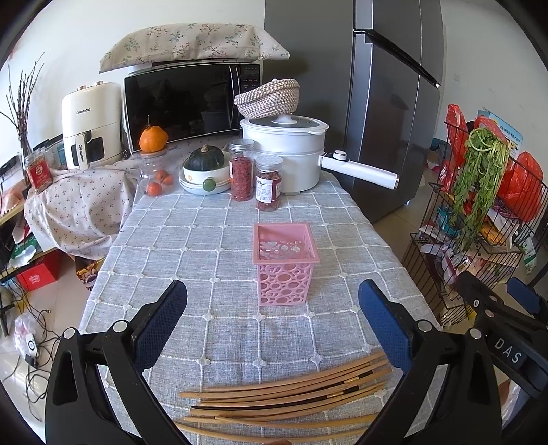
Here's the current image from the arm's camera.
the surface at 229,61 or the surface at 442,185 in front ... The surface at 442,185.
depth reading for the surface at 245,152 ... 18 inches.
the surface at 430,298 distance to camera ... 18 inches.
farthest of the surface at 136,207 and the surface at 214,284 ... The surface at 136,207.
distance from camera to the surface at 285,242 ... 12 inches.
